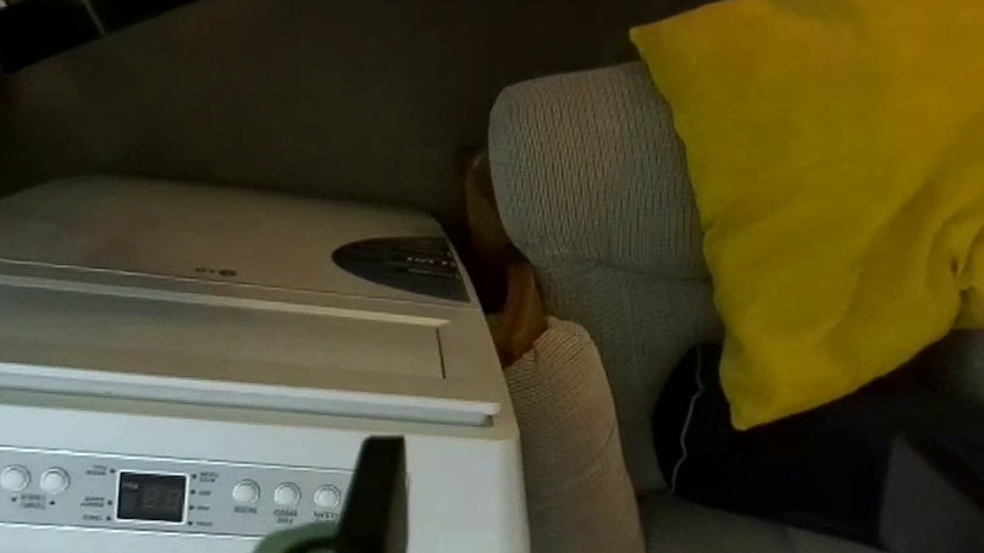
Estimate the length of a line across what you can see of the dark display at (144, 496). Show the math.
Actual size ≈ 4.0 cm
Endpoints: (119, 495), (184, 499)
Apparent size = √((184 − 119)² + (499 − 495)²) = 65 px
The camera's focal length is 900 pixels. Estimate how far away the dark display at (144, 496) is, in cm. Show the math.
Depth = focal length × actual size / apparent size = 900 × 4.0 / 65 = 55.4 cm
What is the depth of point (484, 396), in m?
0.607
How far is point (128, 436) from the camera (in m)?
0.556
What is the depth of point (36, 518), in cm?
55.0
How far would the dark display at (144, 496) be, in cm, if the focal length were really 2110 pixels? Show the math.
Depth = focal length × actual size / apparent size = 2110 × 4.0 / 65 = 129.8 cm
